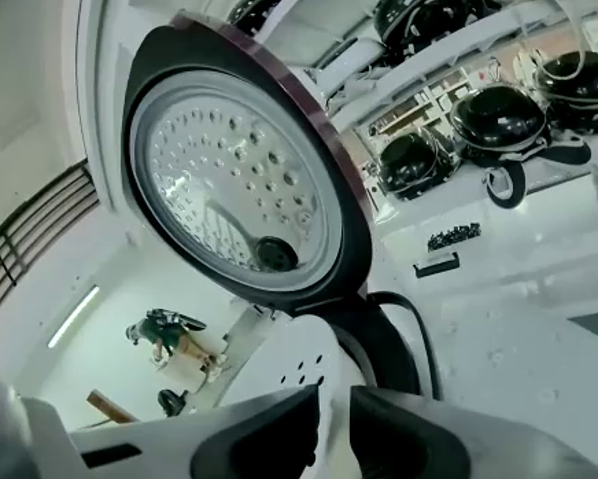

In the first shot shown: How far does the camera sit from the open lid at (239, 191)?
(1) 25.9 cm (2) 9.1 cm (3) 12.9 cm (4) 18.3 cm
4
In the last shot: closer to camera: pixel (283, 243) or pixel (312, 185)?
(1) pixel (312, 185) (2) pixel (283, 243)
1
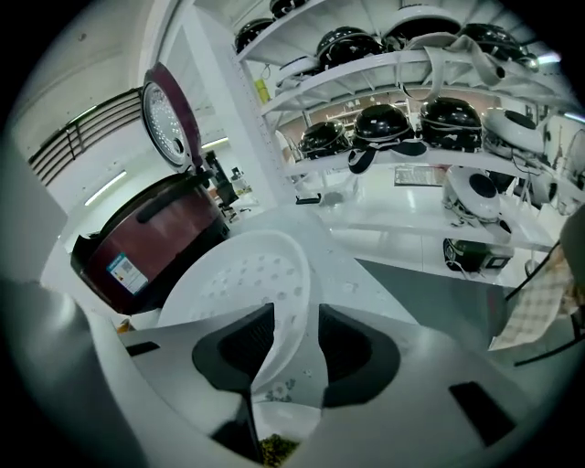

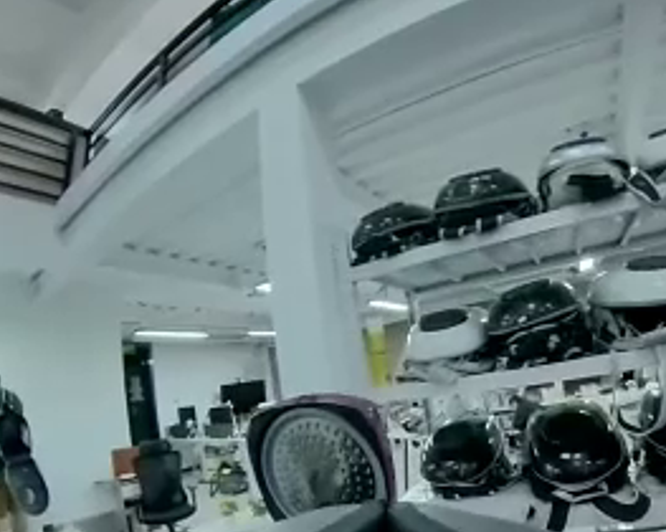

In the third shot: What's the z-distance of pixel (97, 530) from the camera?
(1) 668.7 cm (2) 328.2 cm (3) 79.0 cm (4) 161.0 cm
2
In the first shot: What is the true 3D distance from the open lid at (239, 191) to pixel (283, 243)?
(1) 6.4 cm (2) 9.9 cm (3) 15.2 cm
1
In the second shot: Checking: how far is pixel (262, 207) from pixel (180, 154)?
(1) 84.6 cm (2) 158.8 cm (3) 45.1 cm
1
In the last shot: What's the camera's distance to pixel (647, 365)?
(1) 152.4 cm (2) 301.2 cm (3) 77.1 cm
3
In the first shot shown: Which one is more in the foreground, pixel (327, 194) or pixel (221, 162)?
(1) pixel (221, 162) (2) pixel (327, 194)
2
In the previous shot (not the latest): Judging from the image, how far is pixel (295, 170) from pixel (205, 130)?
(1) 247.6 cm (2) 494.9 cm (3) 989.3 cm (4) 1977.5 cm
2
